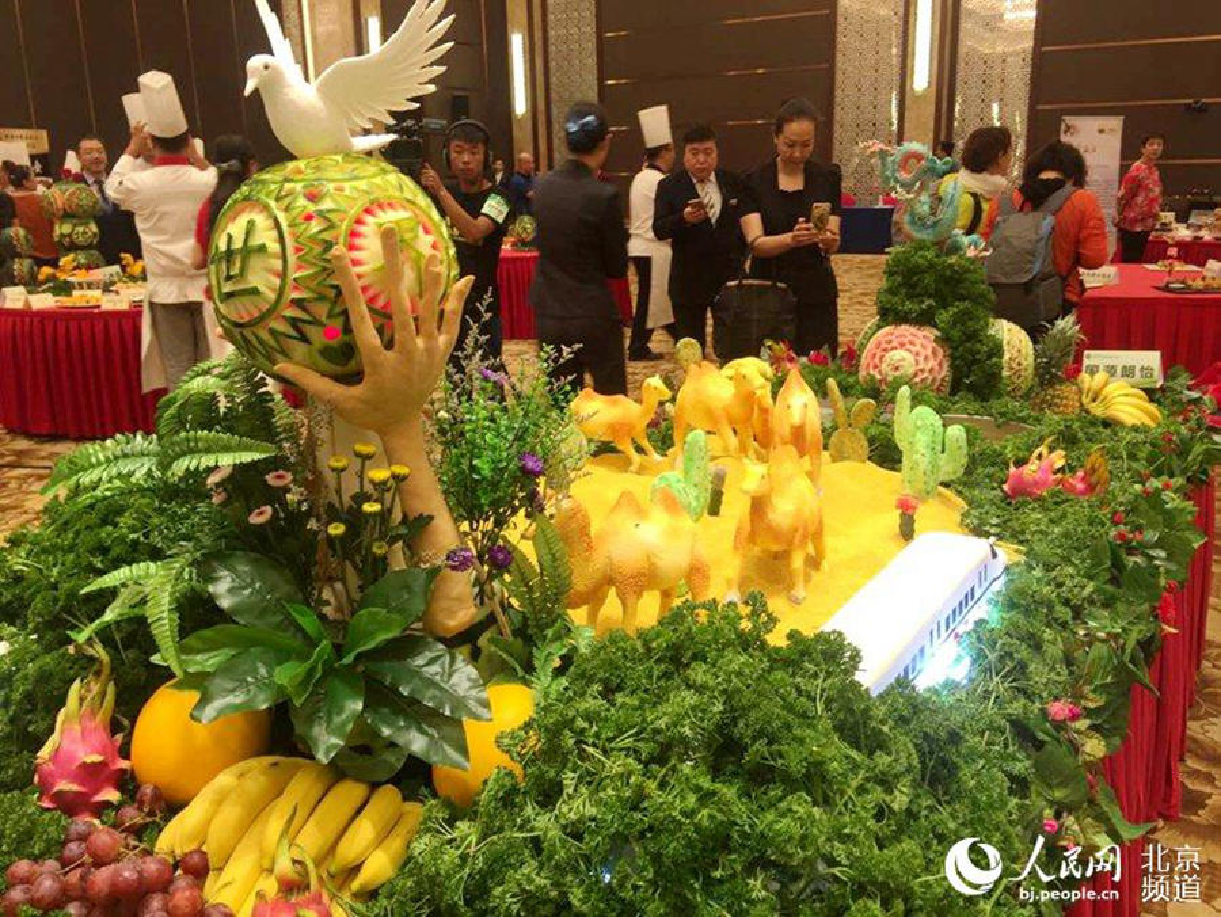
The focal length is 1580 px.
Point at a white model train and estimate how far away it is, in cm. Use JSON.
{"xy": [920, 609], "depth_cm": 185.3}
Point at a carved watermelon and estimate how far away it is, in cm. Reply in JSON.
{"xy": [297, 257], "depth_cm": 172.8}
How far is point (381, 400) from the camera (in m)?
1.785
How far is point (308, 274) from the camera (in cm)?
173.1
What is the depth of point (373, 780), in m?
1.756
